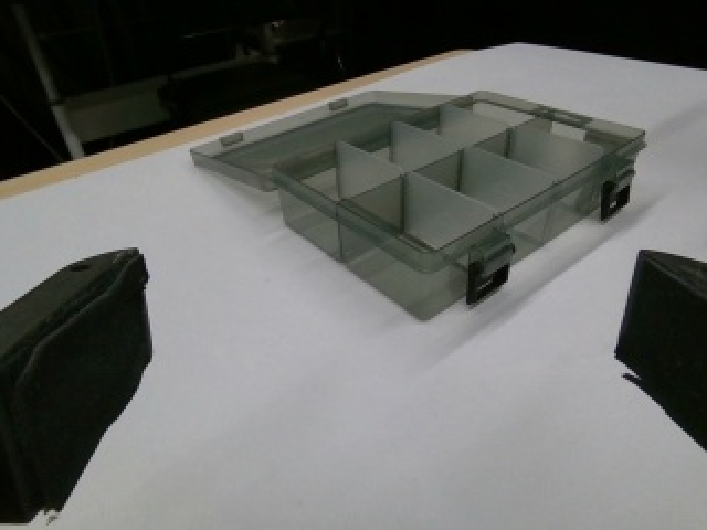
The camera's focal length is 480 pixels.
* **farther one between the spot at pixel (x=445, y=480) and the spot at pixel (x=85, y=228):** The spot at pixel (x=85, y=228).
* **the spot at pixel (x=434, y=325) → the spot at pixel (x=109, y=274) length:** 17.0 centimeters.
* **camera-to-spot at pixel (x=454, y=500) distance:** 16.0 centimeters.
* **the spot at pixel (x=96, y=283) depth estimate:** 7.8 centimeters.
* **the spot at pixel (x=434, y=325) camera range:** 22.8 centimeters.
